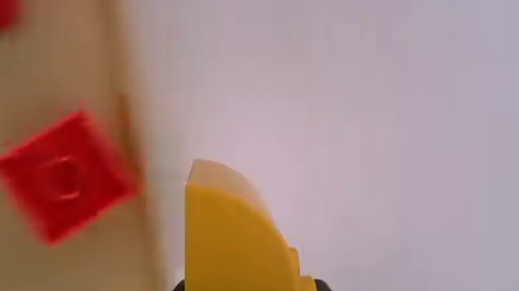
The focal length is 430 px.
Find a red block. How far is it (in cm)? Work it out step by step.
Pixel: (63, 176)
Edge pixels: (20, 204), (110, 150)
Size in pixels = sqrt((110 - 20)^2 + (204 - 150)^2) = 105 px
Real size: about 3.1 cm
Distance = focal length * real size / size in pixels = 430 * 3.1 / 105 = 12.7 cm
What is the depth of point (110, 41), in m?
0.15
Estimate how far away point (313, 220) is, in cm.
18.1
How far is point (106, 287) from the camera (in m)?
0.16
